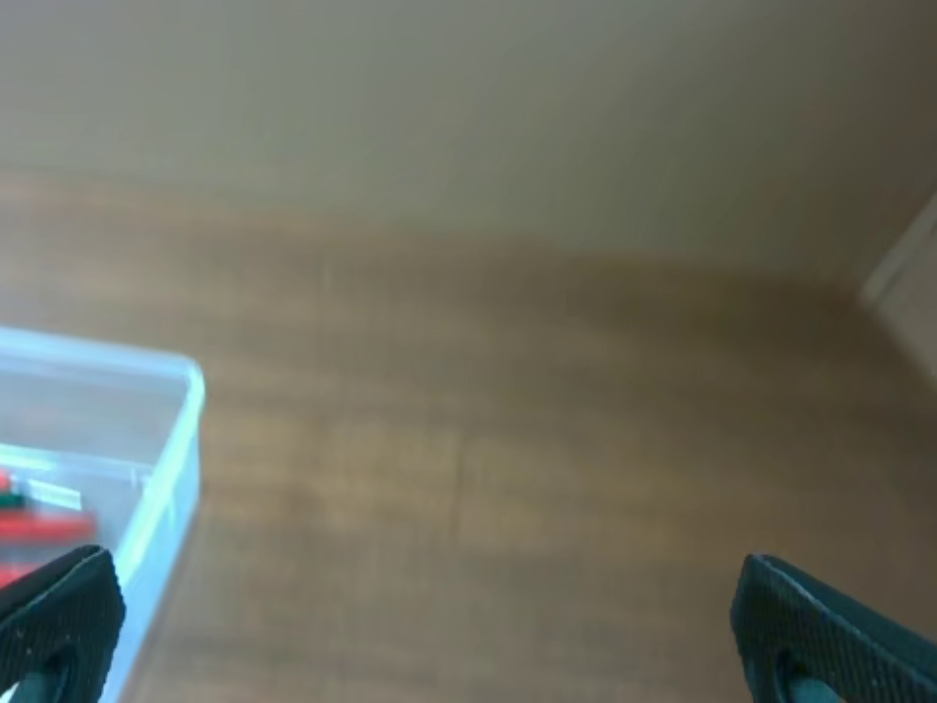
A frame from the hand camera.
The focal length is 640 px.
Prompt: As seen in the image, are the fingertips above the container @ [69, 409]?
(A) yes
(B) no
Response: B

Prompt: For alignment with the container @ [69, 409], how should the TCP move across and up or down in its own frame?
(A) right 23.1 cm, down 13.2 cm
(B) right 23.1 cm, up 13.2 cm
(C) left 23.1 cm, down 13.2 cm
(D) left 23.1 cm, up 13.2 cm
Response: C

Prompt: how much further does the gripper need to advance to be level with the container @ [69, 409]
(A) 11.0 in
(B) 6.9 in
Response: A

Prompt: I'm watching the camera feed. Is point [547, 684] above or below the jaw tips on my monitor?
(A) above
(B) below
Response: B

